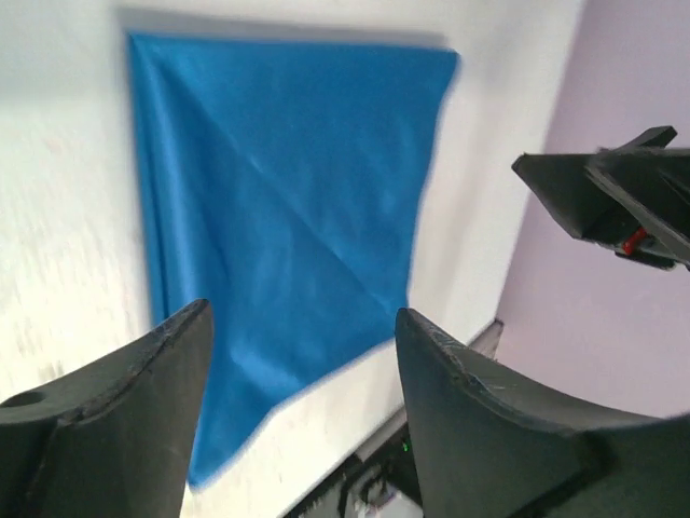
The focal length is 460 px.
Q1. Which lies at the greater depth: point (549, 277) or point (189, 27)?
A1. point (549, 277)

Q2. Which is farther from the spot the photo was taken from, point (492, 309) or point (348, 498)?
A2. point (492, 309)

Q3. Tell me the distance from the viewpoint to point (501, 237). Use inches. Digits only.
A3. 24.4

